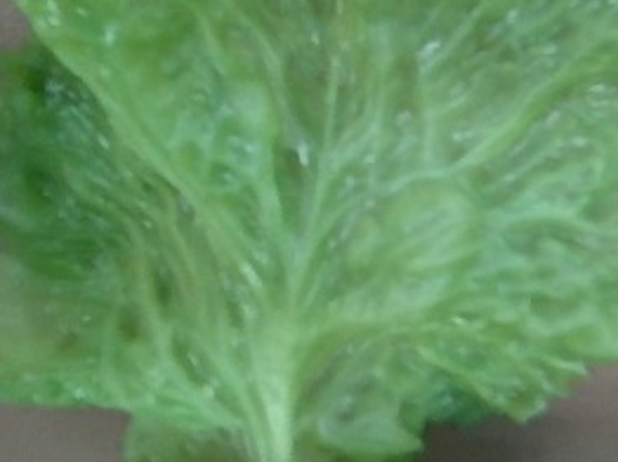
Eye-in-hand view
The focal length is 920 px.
* **the spot at pixel (69,293) range from camera:** 6.3 inches
* **the spot at pixel (274,175) depth value:** 5.3 inches
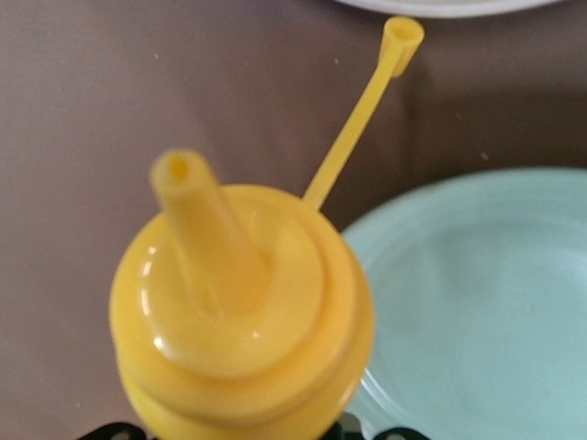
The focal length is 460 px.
* **the spot at pixel (356,203) range from camera:** 7.9 inches
* **the spot at pixel (308,83) depth value:** 7.1 inches
